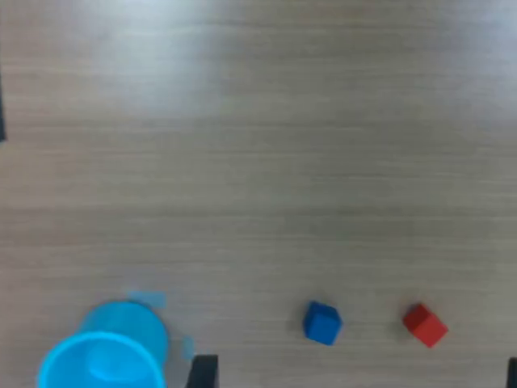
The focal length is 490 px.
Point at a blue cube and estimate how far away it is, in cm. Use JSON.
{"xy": [321, 322], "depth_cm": 44.3}
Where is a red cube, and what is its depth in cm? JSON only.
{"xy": [421, 321], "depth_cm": 44.9}
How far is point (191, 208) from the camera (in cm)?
44.0
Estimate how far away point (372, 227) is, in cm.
45.1
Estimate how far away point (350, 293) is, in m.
0.466
